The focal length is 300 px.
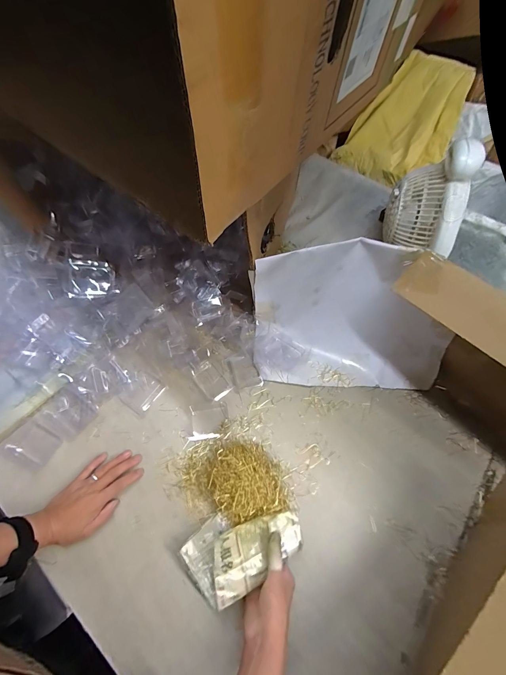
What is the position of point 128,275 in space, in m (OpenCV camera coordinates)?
(-0.258, -0.129, 0.613)

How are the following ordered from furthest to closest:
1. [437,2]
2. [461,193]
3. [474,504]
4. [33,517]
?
[437,2]
[461,193]
[474,504]
[33,517]

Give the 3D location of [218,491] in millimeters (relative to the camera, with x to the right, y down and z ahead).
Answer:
(-55, 246, 472)

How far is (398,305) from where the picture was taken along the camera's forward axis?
58.3 cm

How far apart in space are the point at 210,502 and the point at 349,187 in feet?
3.018

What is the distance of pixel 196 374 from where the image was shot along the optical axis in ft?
2.057

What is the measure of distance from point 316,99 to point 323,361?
448 mm

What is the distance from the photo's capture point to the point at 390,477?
0.542 m

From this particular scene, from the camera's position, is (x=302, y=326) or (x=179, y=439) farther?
(x=302, y=326)

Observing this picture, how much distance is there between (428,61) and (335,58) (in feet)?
3.498

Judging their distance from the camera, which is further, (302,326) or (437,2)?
(437,2)

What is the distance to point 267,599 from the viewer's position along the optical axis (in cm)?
39.9

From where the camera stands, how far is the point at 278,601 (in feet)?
1.291

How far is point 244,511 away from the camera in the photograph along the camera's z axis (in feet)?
1.497

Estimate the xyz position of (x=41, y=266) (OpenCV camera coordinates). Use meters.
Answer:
(-0.458, -0.153, 0.640)

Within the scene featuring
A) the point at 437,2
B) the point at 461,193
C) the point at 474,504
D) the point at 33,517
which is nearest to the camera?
the point at 33,517

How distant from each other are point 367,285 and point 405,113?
3.061ft

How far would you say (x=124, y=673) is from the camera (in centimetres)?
40.6

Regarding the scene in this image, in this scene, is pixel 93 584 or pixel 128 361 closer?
pixel 93 584

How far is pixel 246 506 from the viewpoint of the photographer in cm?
45.9

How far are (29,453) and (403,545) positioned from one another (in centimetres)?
67.4

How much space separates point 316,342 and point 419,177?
1.361 feet

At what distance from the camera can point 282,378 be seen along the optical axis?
0.621 metres
